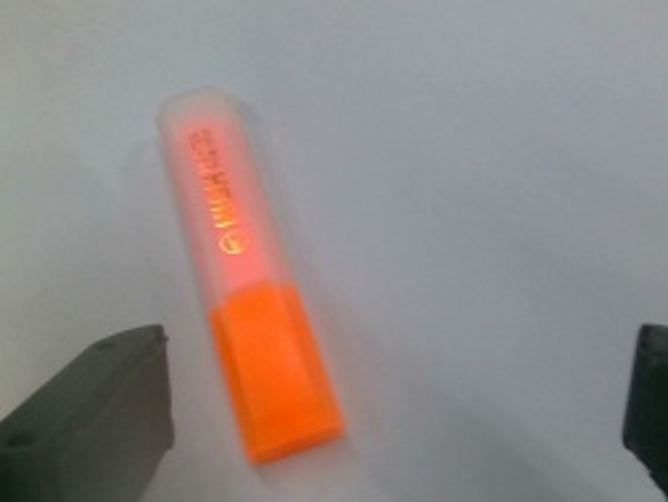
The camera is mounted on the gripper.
Before the grasp: does the orange highlighter fit within a 0.01 m grip aperture? (yes/no)
Answer: No
